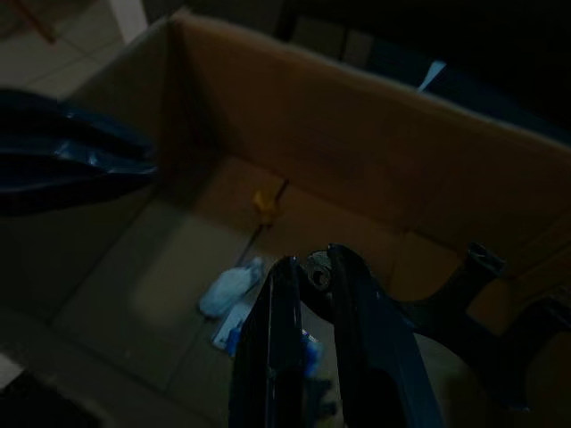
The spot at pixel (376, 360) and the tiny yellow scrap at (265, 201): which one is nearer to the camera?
The spot at pixel (376, 360).
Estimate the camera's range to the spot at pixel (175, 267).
13.9 in.
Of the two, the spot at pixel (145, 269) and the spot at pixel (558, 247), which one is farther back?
The spot at pixel (145, 269).
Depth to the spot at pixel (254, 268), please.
13.6 in.
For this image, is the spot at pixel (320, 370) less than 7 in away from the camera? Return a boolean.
False
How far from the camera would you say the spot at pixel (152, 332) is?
12.6 in.
